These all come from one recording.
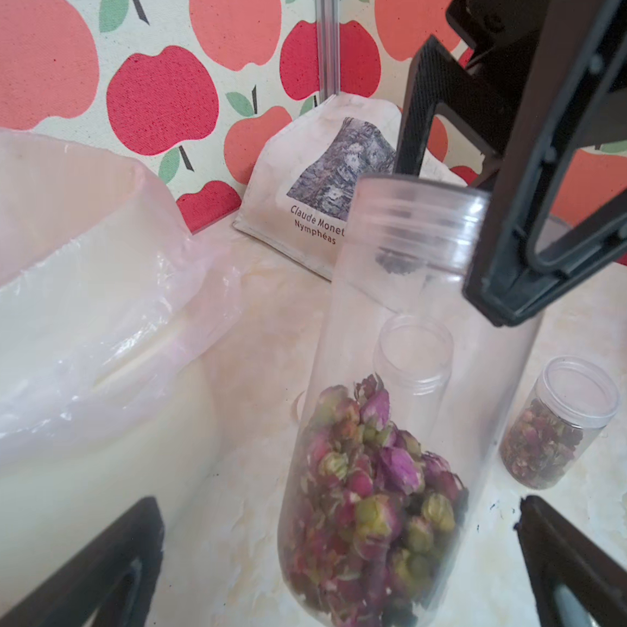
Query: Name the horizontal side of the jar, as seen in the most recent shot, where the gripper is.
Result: left
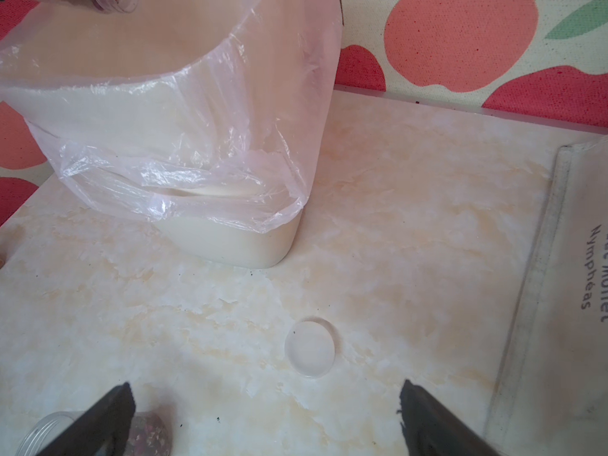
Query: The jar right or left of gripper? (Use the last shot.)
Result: left
